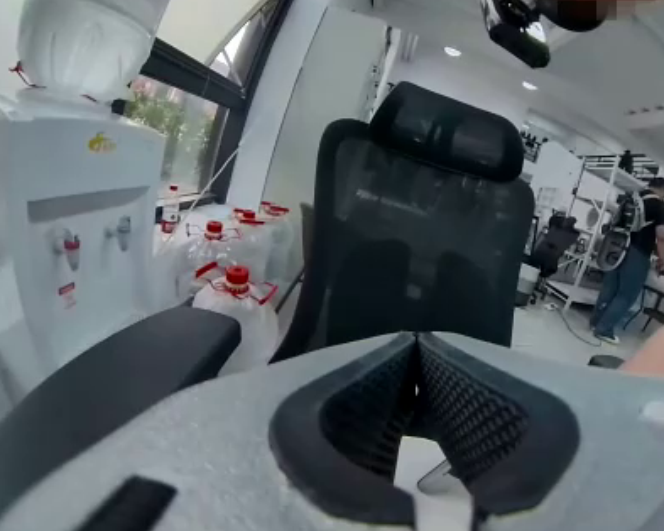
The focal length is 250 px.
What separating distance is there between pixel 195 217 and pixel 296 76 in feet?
3.321

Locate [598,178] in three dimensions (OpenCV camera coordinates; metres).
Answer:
(3.298, -0.957, 1.932)

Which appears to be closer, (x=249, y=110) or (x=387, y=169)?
(x=387, y=169)

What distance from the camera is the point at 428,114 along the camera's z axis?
0.442 meters

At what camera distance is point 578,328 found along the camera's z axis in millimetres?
1823

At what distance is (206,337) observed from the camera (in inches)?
9.00

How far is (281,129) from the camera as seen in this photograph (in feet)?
4.953

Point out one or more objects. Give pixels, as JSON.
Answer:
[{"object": "water dispenser", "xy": [59, 222]}]

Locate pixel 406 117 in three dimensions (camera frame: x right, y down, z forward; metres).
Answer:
(0.138, -0.299, 0.444)

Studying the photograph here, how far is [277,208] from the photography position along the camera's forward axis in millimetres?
1534

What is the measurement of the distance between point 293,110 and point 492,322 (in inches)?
62.16

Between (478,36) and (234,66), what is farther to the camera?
(478,36)

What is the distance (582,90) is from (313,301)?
12.674 feet

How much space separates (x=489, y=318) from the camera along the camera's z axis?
1.541ft

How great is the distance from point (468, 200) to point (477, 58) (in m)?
2.939

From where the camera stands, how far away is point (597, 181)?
194.8cm

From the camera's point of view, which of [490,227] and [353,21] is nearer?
[490,227]

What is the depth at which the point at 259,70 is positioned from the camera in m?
1.387
